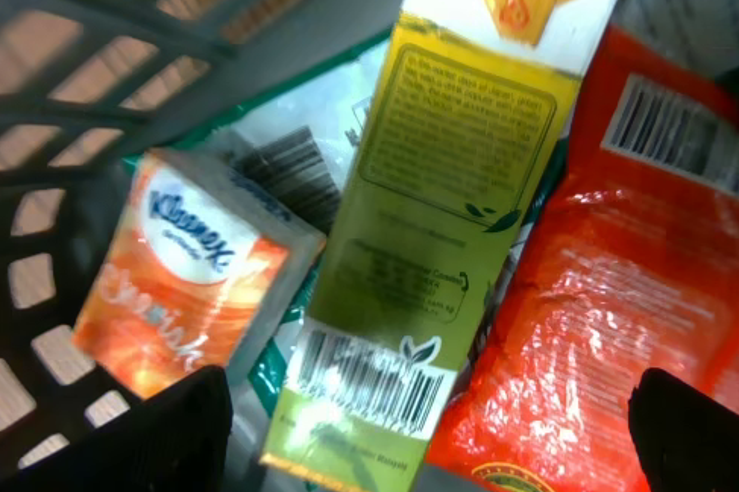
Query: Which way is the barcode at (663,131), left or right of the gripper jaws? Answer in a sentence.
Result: For alignment with the barcode at (663,131), the direction of travel is right.
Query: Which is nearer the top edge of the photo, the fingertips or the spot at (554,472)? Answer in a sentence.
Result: The fingertips are nearer the top of the photo than the spot at (554,472).
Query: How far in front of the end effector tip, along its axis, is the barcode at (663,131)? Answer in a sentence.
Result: The fingertips would draw even with the barcode at (663,131) after a forward move of 5.0 cm.
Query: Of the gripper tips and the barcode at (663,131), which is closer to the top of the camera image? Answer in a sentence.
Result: The barcode at (663,131) is nearer the top of the camera image than the gripper tips.
